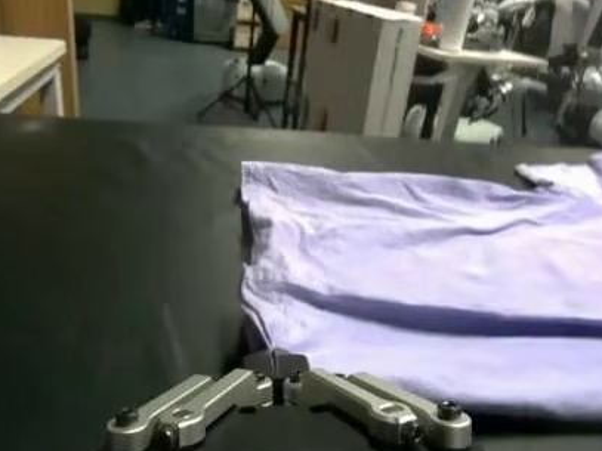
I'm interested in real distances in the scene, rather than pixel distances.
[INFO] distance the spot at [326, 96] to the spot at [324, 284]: 1.49 metres
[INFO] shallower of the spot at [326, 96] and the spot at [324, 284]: the spot at [324, 284]
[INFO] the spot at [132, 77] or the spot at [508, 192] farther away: the spot at [132, 77]
